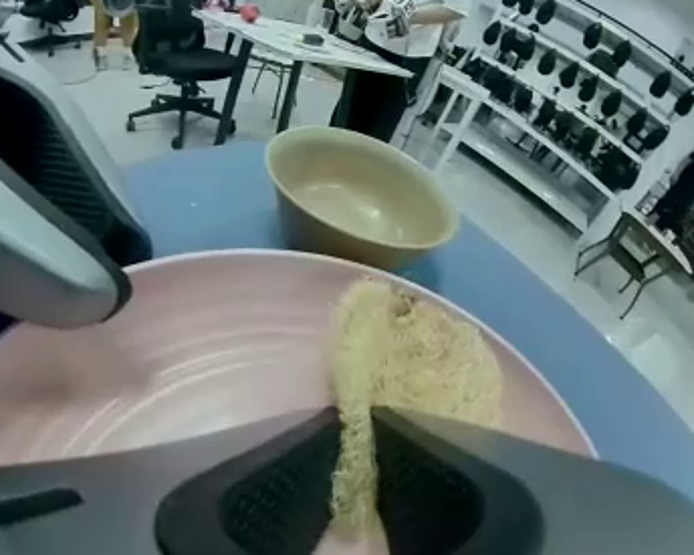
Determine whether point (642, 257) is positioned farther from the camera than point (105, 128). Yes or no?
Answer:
Yes.
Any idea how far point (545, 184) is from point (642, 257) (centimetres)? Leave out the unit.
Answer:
125
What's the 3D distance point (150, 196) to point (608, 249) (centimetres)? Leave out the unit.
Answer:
280
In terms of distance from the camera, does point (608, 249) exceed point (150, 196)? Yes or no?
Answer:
Yes.
